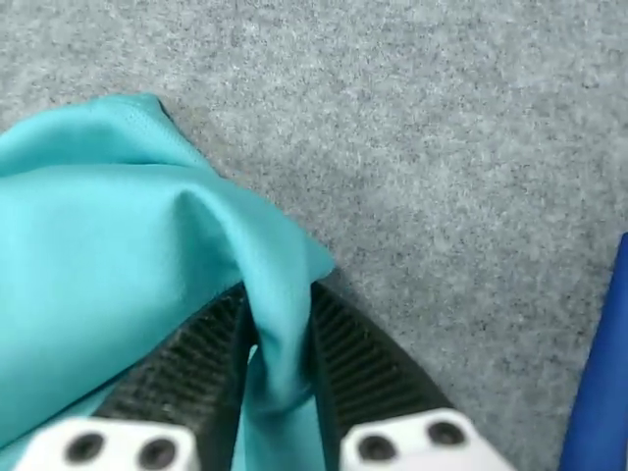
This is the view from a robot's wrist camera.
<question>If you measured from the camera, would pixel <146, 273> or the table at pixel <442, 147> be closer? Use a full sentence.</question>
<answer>Of the two, pixel <146, 273> and the table at pixel <442, 147>, the one nearest the camera is pixel <146, 273>.</answer>
